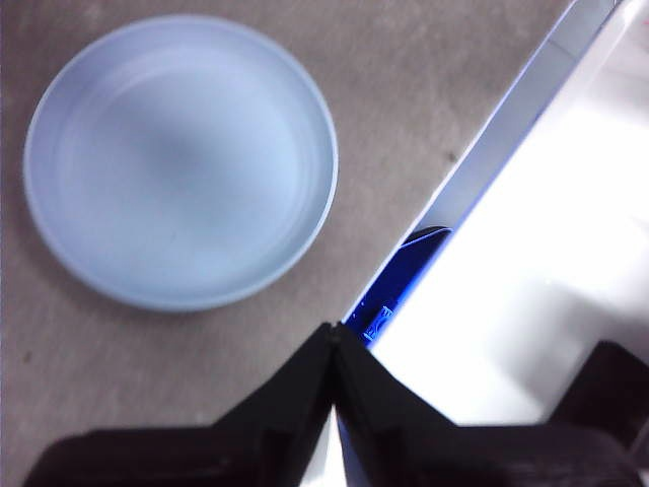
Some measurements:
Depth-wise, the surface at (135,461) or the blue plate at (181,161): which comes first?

The surface at (135,461)

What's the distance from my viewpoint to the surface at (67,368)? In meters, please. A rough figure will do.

0.30 m

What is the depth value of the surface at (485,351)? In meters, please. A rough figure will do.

0.32 m

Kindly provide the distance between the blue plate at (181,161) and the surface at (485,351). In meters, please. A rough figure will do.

0.25 m

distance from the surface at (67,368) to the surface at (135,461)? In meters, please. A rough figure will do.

0.30 m

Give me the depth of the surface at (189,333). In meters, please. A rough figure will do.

0.31 m

